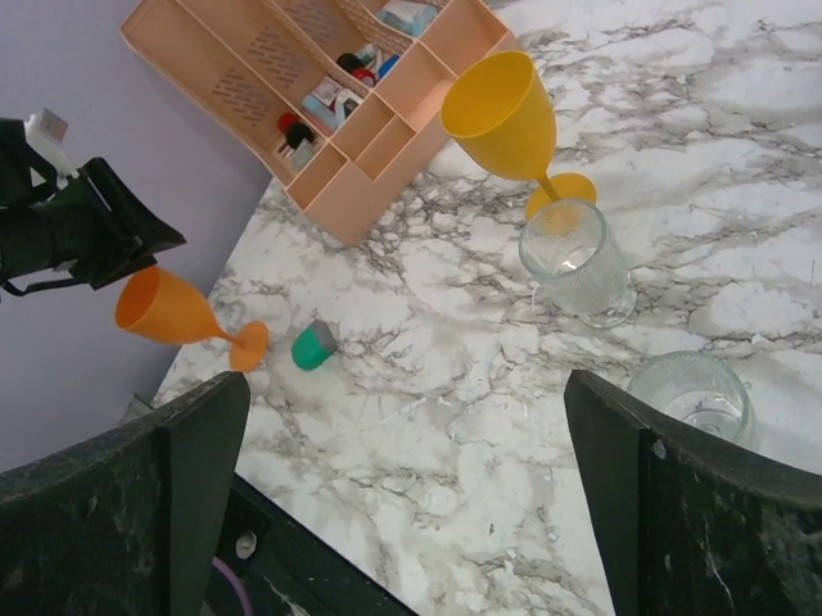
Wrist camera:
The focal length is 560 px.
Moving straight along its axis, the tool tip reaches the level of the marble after 9.7 inches.
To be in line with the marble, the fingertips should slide 11.5 inches to the right.
